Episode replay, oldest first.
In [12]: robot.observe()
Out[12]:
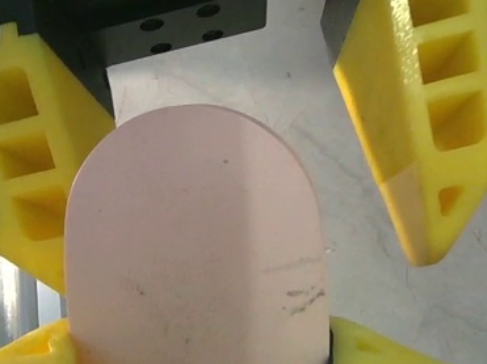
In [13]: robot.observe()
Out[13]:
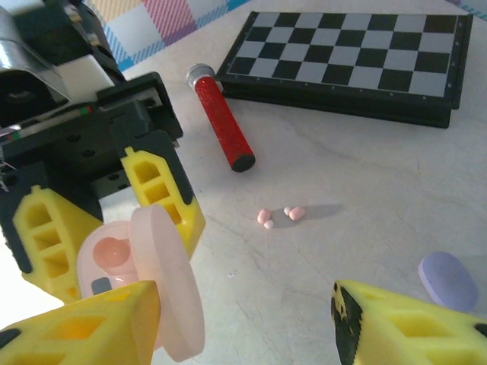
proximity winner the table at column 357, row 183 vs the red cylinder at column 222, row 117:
The table.
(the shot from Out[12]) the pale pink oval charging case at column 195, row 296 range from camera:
7.7 cm.
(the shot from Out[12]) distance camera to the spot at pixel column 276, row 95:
39.5 cm.
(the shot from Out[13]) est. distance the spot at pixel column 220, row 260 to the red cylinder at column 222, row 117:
21.8 cm.
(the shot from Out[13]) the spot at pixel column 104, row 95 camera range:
15.5 cm.
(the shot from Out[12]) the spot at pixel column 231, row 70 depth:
41.2 cm.
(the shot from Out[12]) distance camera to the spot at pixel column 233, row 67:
41.3 cm.
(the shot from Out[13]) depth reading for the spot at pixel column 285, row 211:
40.1 cm.
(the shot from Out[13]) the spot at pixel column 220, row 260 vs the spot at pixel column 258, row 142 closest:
The spot at pixel column 220, row 260.
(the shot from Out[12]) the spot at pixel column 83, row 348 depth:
7.8 cm.
